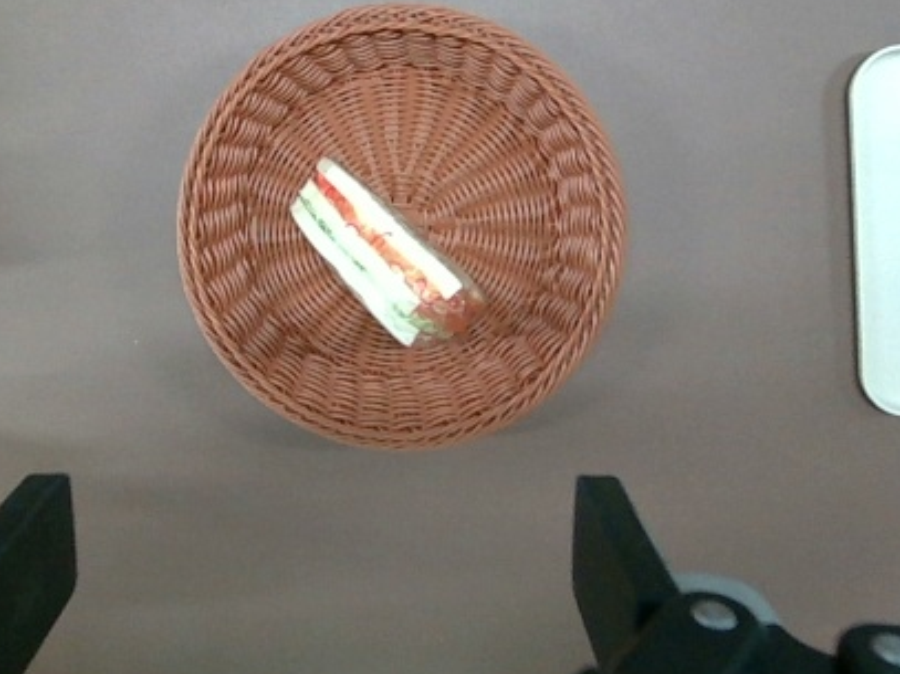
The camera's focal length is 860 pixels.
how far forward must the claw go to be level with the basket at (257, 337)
Roughly 0.419 m ahead of the tips.
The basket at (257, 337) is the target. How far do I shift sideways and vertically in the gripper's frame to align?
Move the gripper 0.080 m to the left and 0.103 m down.
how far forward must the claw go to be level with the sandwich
Roughly 0.357 m ahead of the tips.
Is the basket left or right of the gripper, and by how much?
Around 0.080 m to the left.
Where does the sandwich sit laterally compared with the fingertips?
0.011 m to the right.
